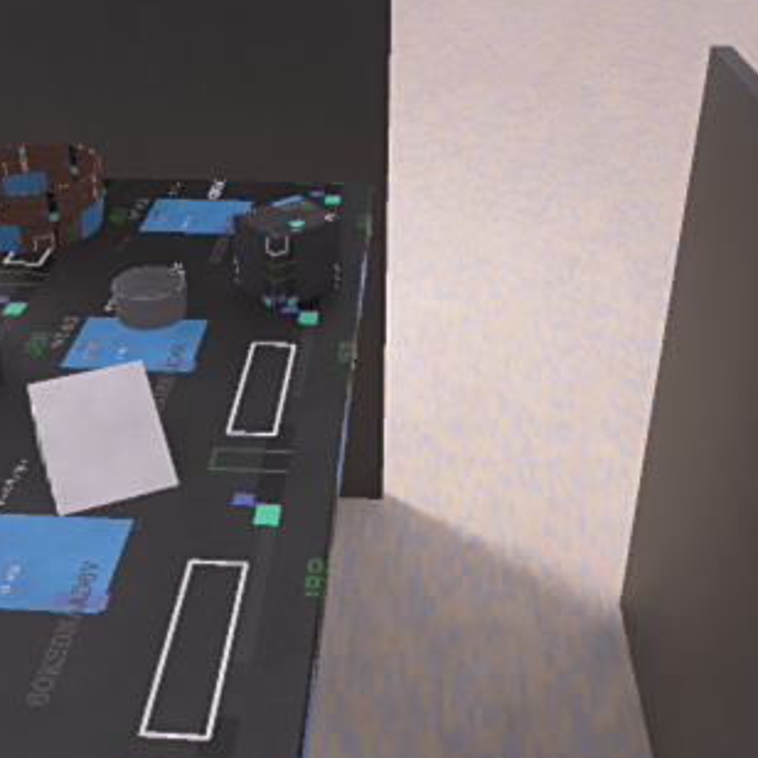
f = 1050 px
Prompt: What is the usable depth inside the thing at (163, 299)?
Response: 2.2 cm

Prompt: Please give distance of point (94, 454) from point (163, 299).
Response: 19.6 cm

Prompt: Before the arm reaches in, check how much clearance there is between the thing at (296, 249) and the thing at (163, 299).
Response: 5.6 cm

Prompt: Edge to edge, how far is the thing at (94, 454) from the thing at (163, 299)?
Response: 12.8 cm

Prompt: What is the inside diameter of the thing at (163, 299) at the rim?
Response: 5.6 cm

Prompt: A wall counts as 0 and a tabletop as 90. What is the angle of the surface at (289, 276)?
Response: 0°

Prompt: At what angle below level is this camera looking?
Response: 33°

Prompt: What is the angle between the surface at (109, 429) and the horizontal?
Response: 33°

